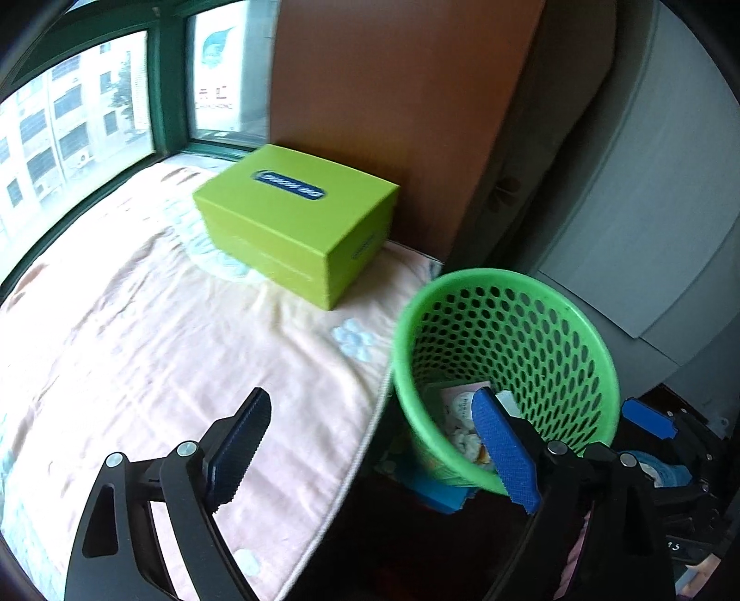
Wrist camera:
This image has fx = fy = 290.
Depth order question: does point (230,350) come after point (249,90) going away from the camera? True or false?
False.
Depth order question: does point (296,301) come after point (309,484) going away from the camera? True or false?
True.
Depth order question: does point (392,167) come after point (266,375) going away from the camera? True or false?
True.
How far from the camera would you say point (331,421) is? Answer in cm.
23.4 centimeters.
